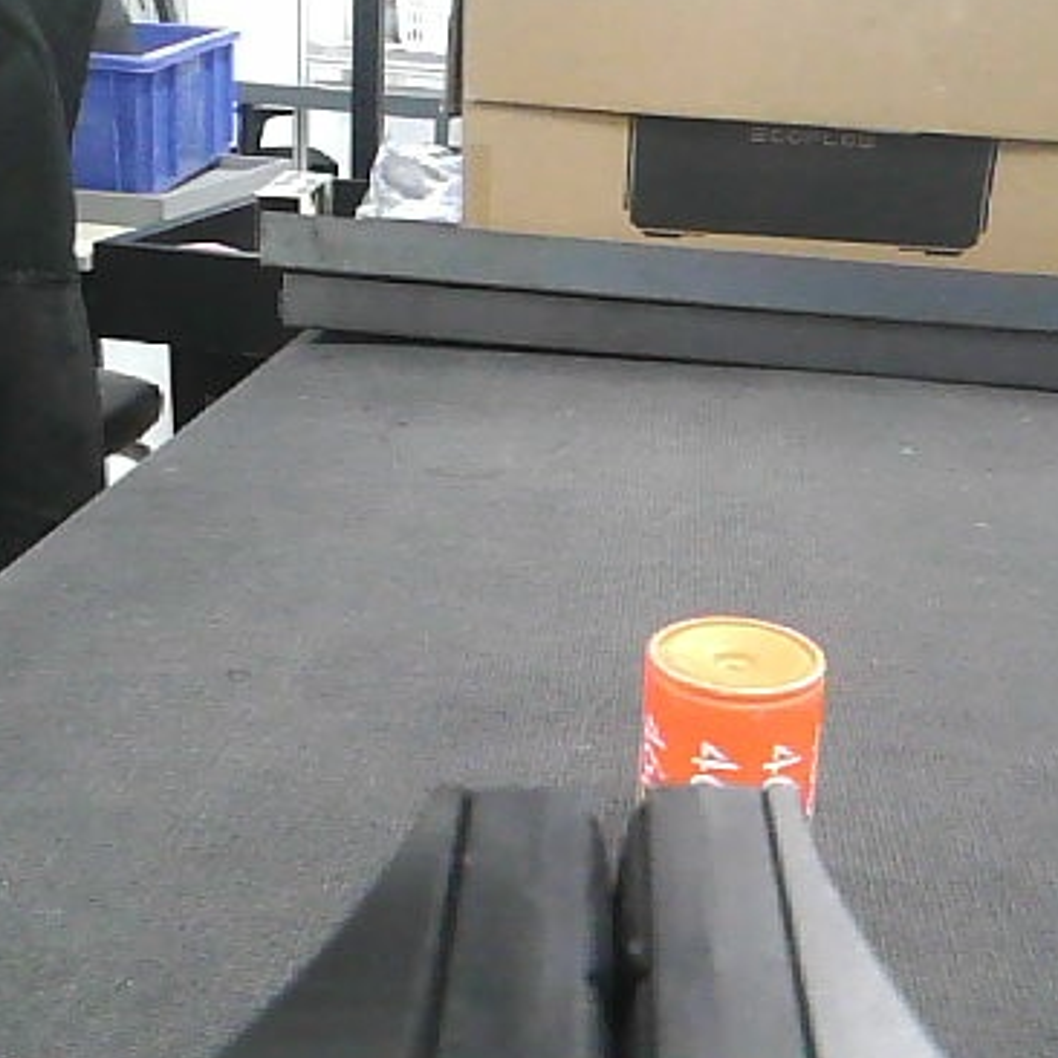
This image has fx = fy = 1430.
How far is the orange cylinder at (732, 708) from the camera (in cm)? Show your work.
True span ≈ 4.4 cm
Edges: (642, 699), (823, 719)
Span in pixels = sqrt((823 - 642)^2 + (719 - 699)^2) = 182 px
Depth = focal length * true span / span in pixels = 1430 * 4.4 / 182 = 34.6 cm
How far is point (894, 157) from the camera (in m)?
0.937
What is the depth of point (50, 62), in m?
1.012
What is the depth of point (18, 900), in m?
0.371
